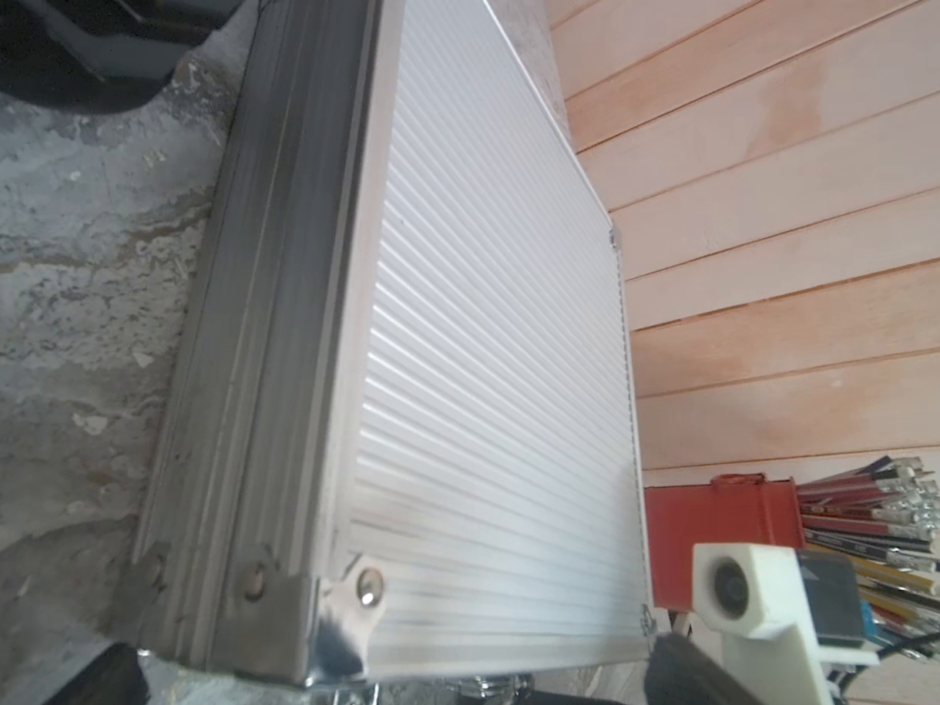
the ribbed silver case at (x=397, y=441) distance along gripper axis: 1 in
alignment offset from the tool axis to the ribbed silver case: 0 in to the left, 1 in up
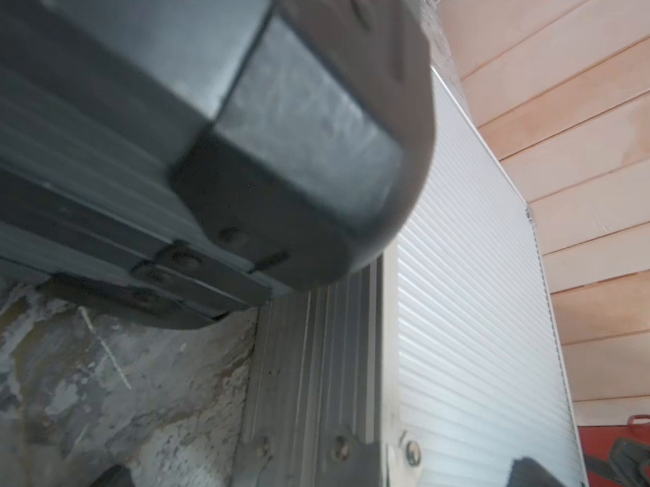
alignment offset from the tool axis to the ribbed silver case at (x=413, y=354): 1 in to the right, 0 in up
